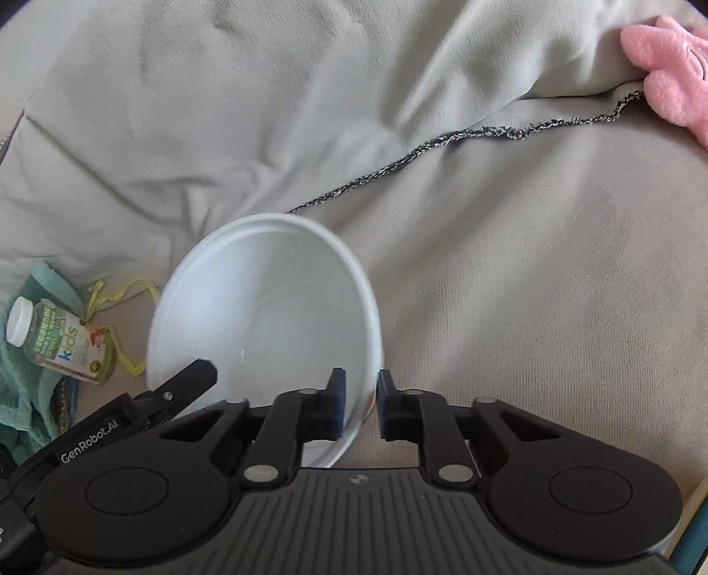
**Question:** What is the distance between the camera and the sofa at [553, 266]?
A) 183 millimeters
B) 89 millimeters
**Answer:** A) 183 millimeters

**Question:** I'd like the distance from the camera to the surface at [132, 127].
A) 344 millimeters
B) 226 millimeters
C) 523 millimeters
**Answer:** B) 226 millimeters

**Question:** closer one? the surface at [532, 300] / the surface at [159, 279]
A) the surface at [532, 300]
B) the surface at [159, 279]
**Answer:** A) the surface at [532, 300]

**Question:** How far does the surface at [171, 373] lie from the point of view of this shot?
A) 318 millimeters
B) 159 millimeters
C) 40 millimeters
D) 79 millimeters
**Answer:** B) 159 millimeters

